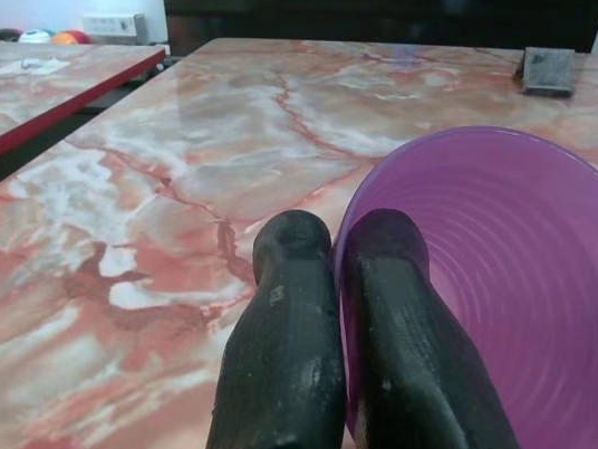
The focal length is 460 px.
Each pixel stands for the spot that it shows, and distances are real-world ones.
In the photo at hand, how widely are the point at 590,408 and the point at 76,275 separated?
25.7 centimetres

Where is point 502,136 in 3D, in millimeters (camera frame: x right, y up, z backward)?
(47, 20, -103)

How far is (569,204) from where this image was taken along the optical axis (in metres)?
0.110

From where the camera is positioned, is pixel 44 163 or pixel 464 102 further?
pixel 464 102

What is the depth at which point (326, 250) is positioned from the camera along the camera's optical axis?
0.292 ft

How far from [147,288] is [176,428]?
0.301ft

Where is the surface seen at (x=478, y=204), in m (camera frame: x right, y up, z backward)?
(0.051, 0.006, -0.127)

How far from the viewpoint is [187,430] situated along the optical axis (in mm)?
187

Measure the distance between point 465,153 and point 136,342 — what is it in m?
0.184

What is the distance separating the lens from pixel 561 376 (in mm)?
116

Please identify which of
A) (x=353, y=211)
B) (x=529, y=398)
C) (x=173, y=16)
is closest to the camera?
(x=353, y=211)

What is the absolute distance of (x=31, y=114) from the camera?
1.759 feet

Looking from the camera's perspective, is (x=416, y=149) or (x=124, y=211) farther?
(x=124, y=211)

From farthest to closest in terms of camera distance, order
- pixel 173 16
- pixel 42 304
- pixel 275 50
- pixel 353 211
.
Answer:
pixel 173 16
pixel 275 50
pixel 42 304
pixel 353 211

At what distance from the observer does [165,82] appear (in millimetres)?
601

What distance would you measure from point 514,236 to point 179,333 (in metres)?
0.169

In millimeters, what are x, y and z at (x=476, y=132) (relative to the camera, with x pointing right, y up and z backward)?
(41, 21, -102)

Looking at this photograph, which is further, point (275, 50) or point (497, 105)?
point (275, 50)

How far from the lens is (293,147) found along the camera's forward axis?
421 millimetres

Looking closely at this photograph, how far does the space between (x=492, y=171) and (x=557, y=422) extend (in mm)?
64

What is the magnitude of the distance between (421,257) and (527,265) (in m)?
0.058

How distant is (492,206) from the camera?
125 mm

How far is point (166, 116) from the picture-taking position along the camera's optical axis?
0.488m
